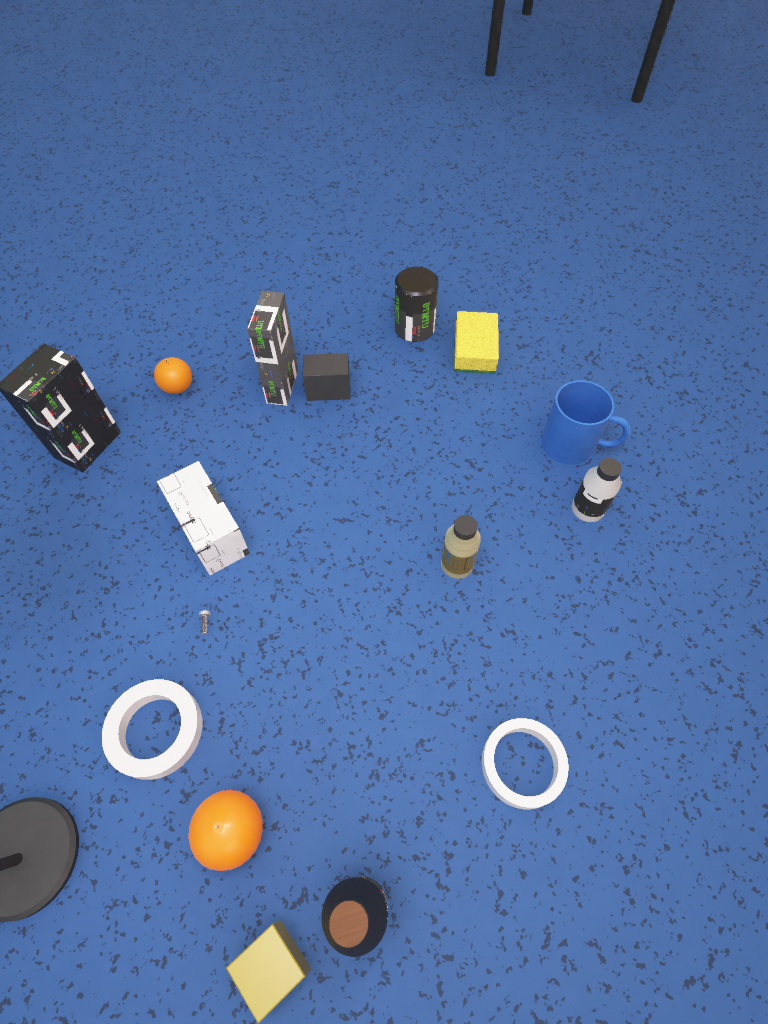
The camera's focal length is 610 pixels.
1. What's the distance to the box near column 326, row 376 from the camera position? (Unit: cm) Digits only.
98.8
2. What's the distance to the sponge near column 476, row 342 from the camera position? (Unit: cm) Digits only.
105.2
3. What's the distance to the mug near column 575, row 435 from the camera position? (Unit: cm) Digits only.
90.6
